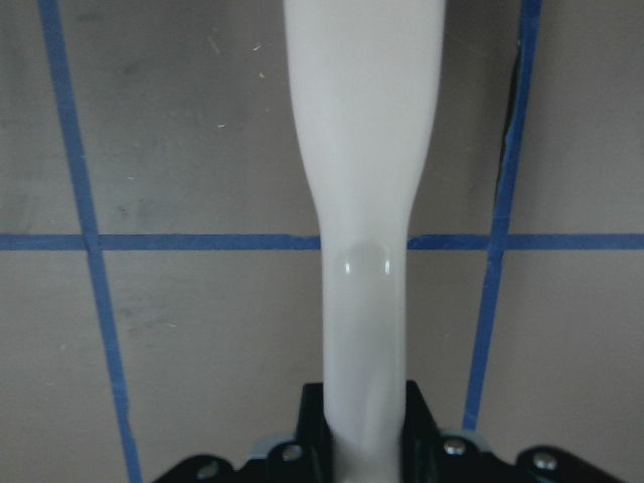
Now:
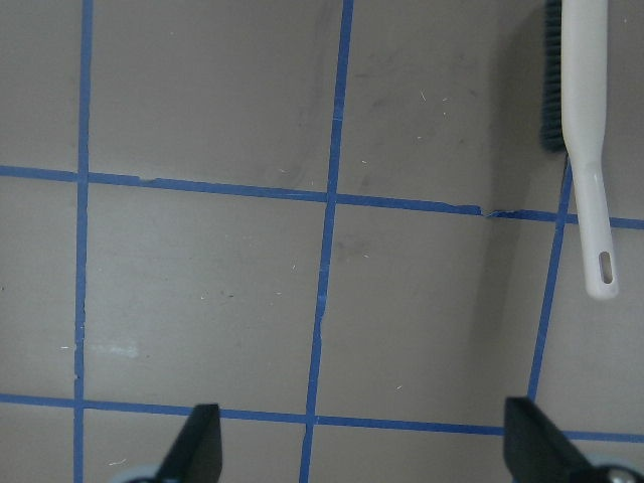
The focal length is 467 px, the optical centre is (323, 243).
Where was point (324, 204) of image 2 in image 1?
[83, 253]
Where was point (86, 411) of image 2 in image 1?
out of view
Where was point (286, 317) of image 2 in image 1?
[74, 412]
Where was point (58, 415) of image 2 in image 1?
out of view
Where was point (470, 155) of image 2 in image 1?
hidden
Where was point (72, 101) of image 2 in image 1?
out of view
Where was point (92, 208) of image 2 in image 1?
out of view
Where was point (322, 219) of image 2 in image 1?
[87, 276]
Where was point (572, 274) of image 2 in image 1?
[516, 329]
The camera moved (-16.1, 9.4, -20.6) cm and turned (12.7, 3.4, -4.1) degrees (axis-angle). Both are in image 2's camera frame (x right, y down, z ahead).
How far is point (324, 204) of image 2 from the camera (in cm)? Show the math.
Same point in image 1: (83, 253)
Lens distortion: small
Without the rotation = (83, 253) rotated by (-12.7, -3.4, 4.1) degrees = (36, 341)
Parallax in x = 36 − 324 = -288 px
Pixels from centre = 36 − 323 = -287 px
Depth = (focal length × move right − pixels from centre × move ahead) / parallax = (467 × (-16.1) − (-287) × (-20.6)) / (-288) = (-7518.7 − 5912.2) / (-288) = -13430.9 / (-288) = 46.6 cm
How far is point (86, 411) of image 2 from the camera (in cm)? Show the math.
Same point in image 1: out of view, so can't triangulate
Depth ≈ 49.5 cm
